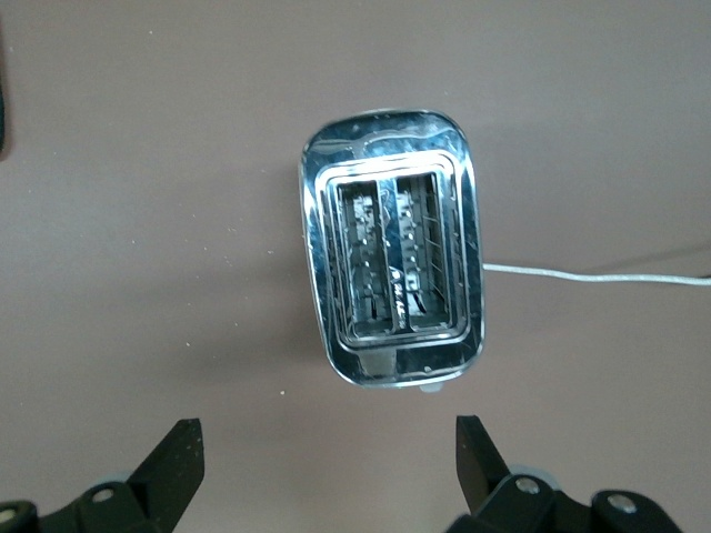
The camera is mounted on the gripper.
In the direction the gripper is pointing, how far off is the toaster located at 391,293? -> 8.9 inches
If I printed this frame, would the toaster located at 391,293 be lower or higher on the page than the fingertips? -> Higher
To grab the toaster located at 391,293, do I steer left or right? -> Right
